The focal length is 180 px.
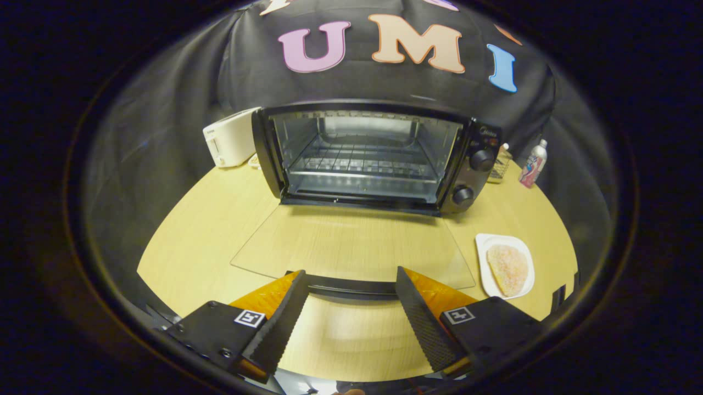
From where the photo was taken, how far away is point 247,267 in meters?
0.23

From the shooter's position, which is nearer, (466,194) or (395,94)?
(466,194)

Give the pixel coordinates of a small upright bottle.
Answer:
[534, 163]

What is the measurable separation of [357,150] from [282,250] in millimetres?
304

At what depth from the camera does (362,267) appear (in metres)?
0.24

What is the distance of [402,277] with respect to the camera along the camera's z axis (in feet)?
0.43

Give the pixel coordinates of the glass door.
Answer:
[352, 247]

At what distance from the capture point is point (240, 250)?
0.25m

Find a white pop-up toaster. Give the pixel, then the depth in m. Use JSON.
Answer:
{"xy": [230, 143], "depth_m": 0.380}

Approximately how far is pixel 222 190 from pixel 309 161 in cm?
26.9

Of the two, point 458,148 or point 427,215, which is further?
point 427,215

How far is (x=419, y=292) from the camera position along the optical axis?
3.93 inches

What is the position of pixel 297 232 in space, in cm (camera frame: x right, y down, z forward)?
(-9.5, 5.3, 28.5)

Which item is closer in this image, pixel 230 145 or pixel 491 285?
pixel 491 285

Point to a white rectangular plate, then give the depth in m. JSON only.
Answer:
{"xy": [483, 247], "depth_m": 0.241}

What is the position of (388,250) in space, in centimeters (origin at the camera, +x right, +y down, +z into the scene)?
(4.9, 7.9, 25.6)

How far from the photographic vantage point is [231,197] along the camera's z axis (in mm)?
359

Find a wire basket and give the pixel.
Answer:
(499,167)

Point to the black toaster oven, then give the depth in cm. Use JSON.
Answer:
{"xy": [373, 153], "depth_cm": 40.3}

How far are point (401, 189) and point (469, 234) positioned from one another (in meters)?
0.16

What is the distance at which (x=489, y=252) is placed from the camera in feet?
0.75

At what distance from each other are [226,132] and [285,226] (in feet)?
1.14

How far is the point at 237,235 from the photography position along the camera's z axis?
278mm
